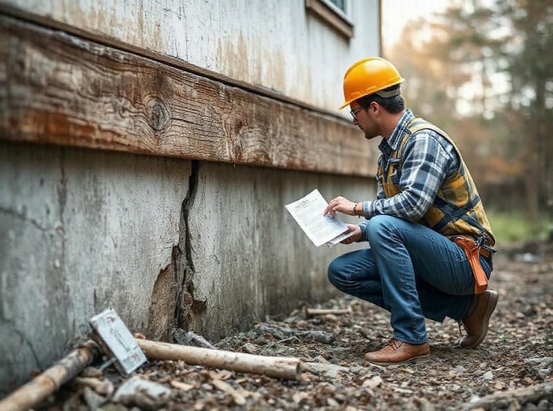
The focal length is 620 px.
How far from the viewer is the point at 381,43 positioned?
7.51m

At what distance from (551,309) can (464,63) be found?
59.7 ft

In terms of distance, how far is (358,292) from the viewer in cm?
395

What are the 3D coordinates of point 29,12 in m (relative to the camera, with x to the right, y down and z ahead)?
(-0.94, -0.74, 2.35)

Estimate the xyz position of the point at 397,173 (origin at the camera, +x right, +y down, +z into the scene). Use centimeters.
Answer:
(73, -20, 371)

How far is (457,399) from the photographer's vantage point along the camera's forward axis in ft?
9.68

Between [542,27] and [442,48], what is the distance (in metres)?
7.99

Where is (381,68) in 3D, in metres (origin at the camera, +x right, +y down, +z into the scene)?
(0.64, -0.83, 3.76)

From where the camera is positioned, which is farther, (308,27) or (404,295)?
(308,27)

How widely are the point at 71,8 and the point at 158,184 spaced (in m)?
1.03

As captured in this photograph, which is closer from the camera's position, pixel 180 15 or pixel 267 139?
pixel 180 15

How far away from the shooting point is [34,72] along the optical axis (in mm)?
2330

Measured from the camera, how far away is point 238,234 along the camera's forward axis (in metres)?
4.16

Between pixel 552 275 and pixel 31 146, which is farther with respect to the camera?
pixel 552 275

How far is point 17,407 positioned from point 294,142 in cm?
294

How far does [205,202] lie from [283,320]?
131cm

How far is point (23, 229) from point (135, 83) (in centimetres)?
87

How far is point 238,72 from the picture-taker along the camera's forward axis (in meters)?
4.11

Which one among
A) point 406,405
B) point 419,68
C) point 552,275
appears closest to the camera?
point 406,405

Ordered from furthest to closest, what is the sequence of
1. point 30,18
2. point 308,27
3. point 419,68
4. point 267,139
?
point 419,68, point 308,27, point 267,139, point 30,18

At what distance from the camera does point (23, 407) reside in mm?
2236

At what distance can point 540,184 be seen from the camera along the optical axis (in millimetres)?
17391

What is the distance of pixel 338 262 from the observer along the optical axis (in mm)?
3963
